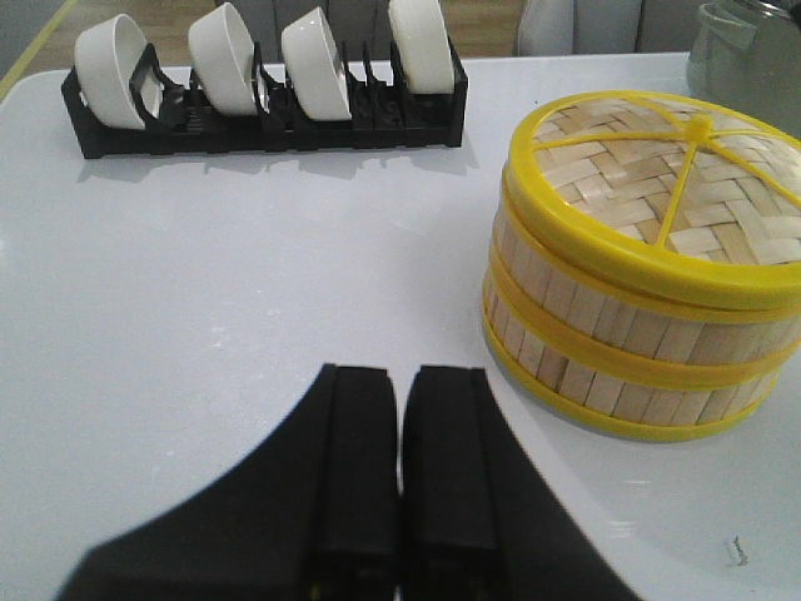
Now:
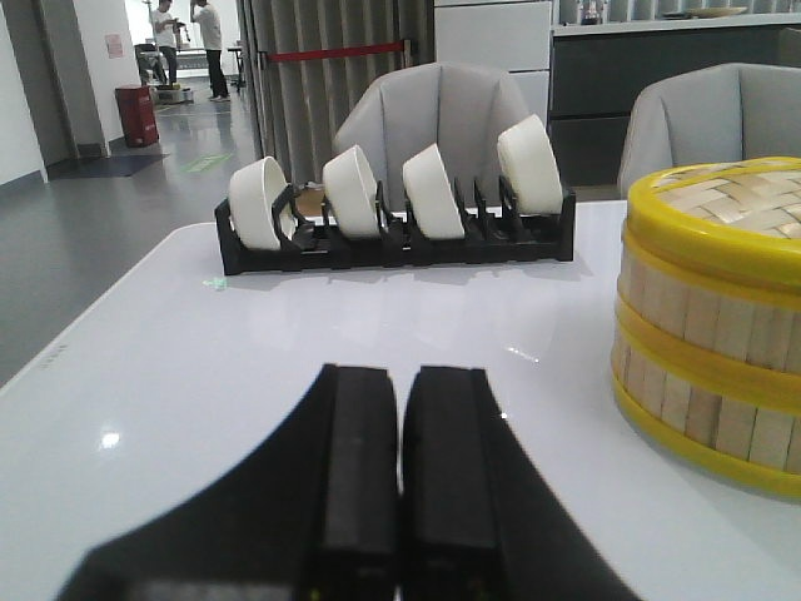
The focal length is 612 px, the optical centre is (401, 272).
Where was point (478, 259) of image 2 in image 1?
[366, 144]
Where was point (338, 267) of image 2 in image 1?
[214, 150]
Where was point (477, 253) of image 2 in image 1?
[365, 137]
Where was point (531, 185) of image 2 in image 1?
[422, 67]
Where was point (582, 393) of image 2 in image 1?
[454, 321]
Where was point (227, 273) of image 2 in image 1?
[86, 156]
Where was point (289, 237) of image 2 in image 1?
[155, 113]
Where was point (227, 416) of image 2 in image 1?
[103, 357]
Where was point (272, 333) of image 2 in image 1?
[145, 244]
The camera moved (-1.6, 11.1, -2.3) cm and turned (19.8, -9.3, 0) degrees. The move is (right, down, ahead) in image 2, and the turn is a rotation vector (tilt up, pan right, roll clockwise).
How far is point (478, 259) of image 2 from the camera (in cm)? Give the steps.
In image 1: (366, 144)
Lens distortion: small
With the camera's turn undone = (366, 144) rotated by (-19.8, 9.3, 0) degrees = (466, 358)
Disparity in y = 358 − 259 = 99 px
Pixels from centre = 358 − 272 = 86 px
Depth = (focal length × move down − pixels from centre × move ahead) / disparity = (612 × 11.1 − 86 × (-2.3)) / 99 = (6793.2 − (-197.8)) / 99 = 6991 / 99 = 70.6 cm
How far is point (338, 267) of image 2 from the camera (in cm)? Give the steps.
In image 1: (214, 150)
Lens distortion: small
With the camera's turn undone = (214, 150) rotated by (-19.8, 9.3, 0) degrees = (320, 365)
Disparity in y = 365 − 267 = 98 px
Pixels from centre = 365 − 272 = 93 px
Depth = (focal length × move down − pixels from centre × move ahead) / disparity = (612 × 11.1 − 93 × (-2.3)) / 98 = (6793.2 − (-213.9)) / 98 = 7007.1 / 98 = 71.5 cm
